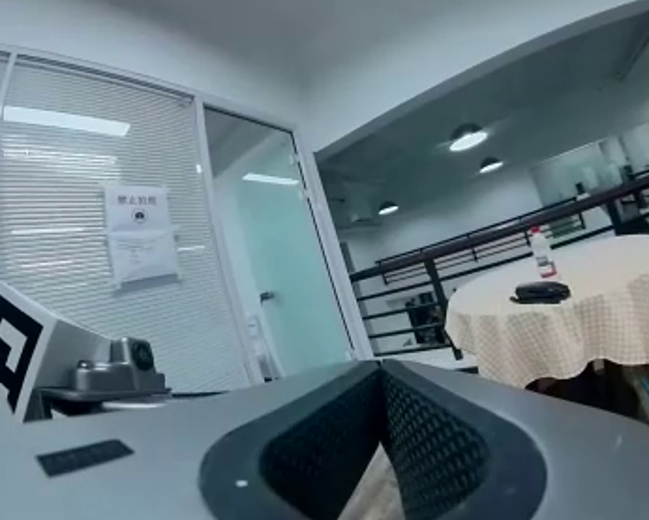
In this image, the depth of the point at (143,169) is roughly 53.8 in.
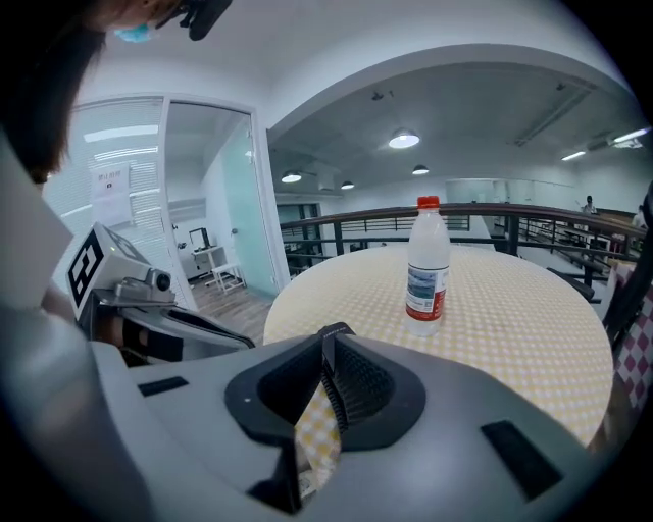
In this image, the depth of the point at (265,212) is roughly 62.4 in.
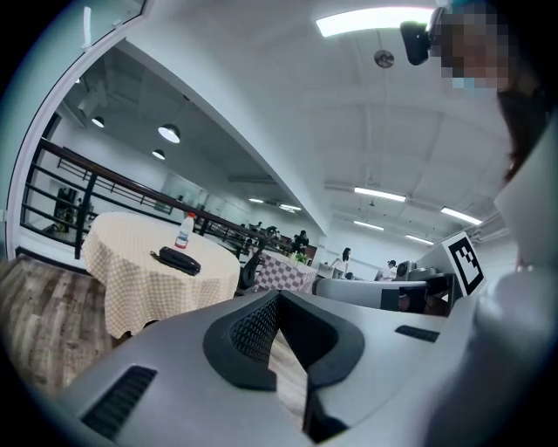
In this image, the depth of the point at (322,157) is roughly 137.6 in.
